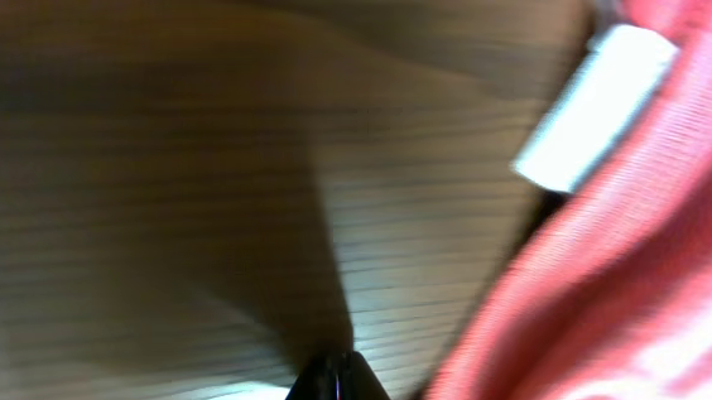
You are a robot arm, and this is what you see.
The z-distance from the camera to the red fabric @ (590,366) is 9.8 cm.
In this image, the red fabric @ (590,366) sits on the gripper's right.
